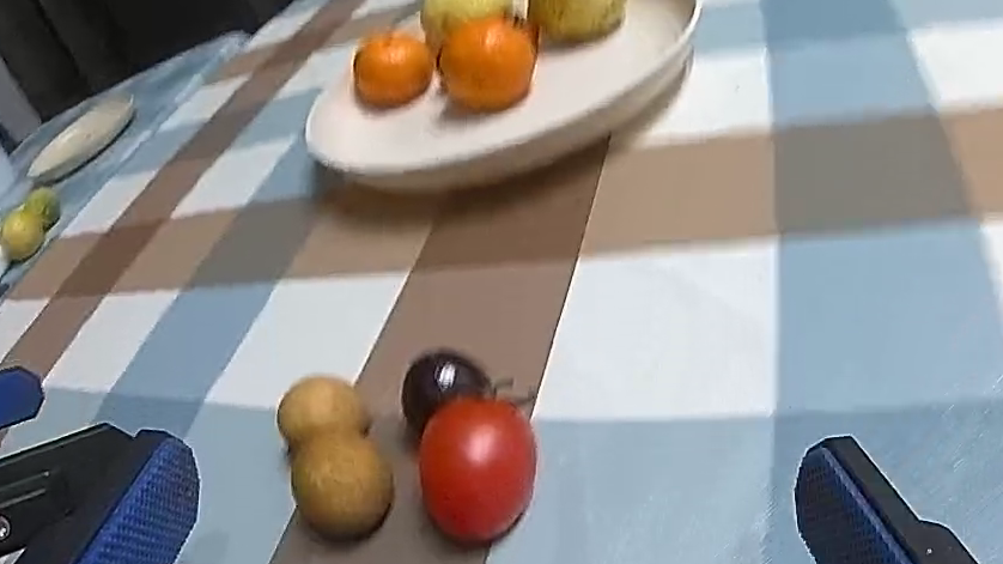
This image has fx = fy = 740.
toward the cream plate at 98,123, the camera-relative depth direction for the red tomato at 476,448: farther
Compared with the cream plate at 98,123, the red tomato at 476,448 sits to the right in the photo.
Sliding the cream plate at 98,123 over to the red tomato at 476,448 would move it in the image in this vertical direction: down.
